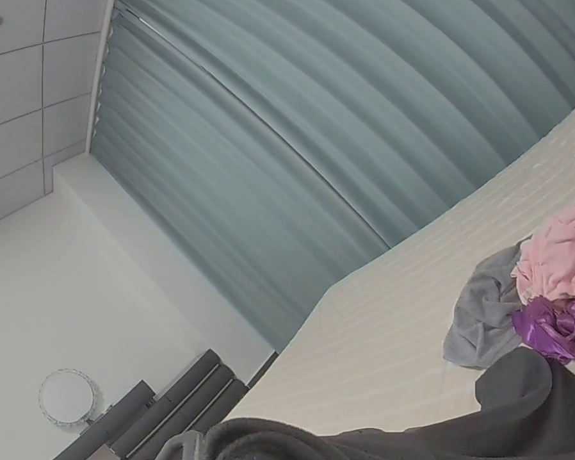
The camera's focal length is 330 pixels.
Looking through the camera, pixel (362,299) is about 135cm away.
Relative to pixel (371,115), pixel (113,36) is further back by 49cm.
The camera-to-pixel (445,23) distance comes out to 134cm.
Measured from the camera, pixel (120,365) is 252cm away.
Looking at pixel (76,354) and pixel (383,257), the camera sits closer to pixel (383,257).
